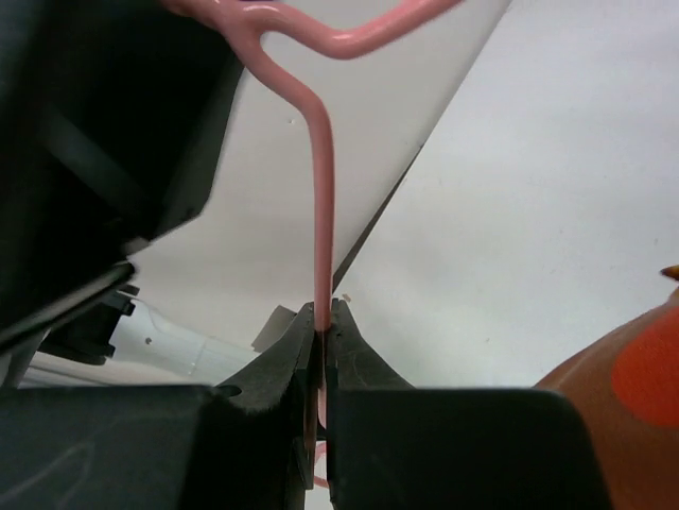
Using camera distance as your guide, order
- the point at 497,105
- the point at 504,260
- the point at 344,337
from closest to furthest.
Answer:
the point at 344,337 < the point at 504,260 < the point at 497,105

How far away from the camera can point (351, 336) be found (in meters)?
0.109

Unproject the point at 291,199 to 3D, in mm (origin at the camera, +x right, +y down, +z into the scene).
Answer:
(-82, -96, 685)

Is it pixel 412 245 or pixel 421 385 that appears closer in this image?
pixel 421 385

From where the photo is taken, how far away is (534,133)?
522mm

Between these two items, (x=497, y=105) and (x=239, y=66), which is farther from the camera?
(x=497, y=105)

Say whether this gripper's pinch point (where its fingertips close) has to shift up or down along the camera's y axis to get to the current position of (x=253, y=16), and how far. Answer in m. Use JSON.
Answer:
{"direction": "up", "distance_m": 0.066}

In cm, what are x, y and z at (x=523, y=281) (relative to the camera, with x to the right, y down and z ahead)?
(19.5, 2.5, 44.8)

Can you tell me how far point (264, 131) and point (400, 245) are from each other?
0.884ft

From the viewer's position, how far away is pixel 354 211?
735 millimetres

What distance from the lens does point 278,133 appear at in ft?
2.091

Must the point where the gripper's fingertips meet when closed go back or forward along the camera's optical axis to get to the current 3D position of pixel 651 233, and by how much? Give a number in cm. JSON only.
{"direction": "forward", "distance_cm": 21.5}

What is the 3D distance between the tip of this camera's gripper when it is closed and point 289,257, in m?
0.582

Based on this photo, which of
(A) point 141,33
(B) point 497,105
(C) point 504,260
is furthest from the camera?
(B) point 497,105

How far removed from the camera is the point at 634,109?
425 millimetres

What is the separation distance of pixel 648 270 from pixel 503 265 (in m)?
0.147

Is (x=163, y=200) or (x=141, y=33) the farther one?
(x=163, y=200)

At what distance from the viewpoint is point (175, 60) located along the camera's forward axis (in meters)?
0.086

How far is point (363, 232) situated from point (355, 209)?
4.6 cm

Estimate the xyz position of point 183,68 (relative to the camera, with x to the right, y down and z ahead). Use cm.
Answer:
(-3.3, -4.0, 8.7)

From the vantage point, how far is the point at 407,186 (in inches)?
27.68

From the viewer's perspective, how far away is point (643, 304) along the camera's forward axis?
13.64 inches

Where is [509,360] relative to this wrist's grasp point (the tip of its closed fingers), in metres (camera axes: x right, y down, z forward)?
(0.175, 0.084, 0.273)

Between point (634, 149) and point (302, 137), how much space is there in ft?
1.424

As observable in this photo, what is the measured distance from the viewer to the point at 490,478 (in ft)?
0.096

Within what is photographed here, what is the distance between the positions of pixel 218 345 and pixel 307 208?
1.024 ft

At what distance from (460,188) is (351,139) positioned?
0.201m
